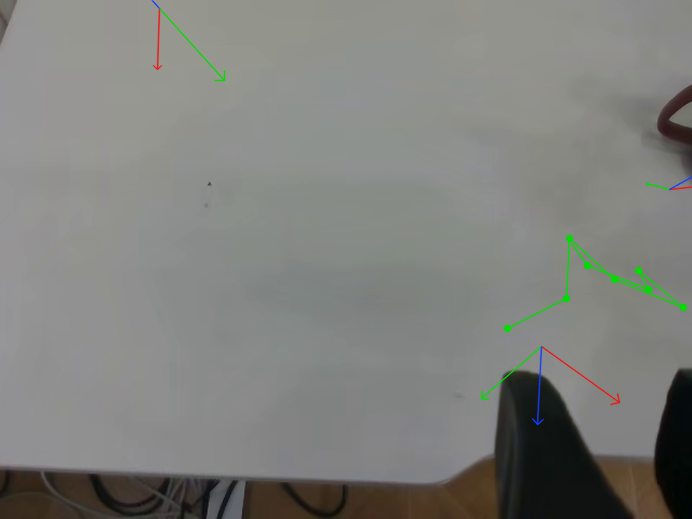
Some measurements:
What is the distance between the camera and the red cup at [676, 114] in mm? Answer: 586 millimetres.
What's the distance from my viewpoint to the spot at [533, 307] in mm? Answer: 505 millimetres.
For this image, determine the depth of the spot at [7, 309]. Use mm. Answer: 508 millimetres.
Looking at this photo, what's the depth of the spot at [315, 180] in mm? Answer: 558 millimetres.
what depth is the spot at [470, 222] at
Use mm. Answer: 539 millimetres.
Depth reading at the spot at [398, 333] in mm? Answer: 497 millimetres.
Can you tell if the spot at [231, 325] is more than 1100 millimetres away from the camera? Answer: No.
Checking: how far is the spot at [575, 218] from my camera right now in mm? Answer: 540 millimetres.
